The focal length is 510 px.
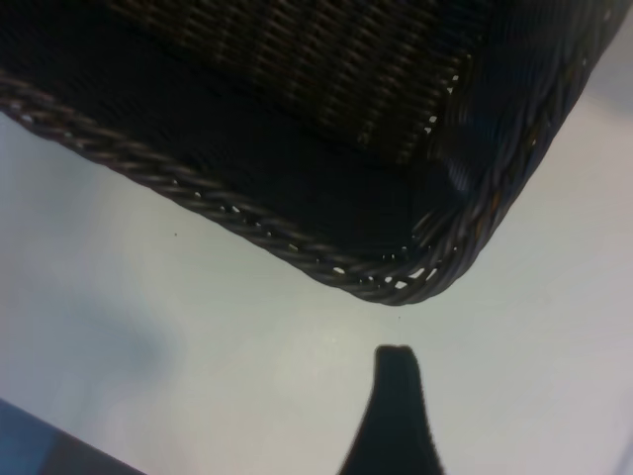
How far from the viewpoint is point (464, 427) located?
11.20 inches

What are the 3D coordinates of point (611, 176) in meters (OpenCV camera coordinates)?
(0.147, -0.025, 0.259)

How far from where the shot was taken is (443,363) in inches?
11.17

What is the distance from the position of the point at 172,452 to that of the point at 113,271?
117mm

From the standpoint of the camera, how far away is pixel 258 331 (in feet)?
0.986

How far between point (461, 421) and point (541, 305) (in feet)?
0.256

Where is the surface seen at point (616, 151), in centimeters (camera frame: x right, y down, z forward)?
(14.9, -3.7, 25.6)

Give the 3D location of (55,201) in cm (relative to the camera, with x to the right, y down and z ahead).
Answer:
(-16.1, -1.5, 31.2)

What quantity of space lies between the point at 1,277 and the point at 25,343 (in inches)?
1.75

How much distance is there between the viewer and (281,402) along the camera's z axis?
0.301 m

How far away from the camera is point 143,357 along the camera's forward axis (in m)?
0.313

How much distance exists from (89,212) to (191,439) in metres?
0.152

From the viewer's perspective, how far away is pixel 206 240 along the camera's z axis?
0.302m

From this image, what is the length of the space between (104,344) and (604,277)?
289 mm

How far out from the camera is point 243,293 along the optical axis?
0.300 meters

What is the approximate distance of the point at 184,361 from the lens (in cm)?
31.0

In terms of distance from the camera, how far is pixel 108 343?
0.316 meters

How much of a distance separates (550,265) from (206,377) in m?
0.206
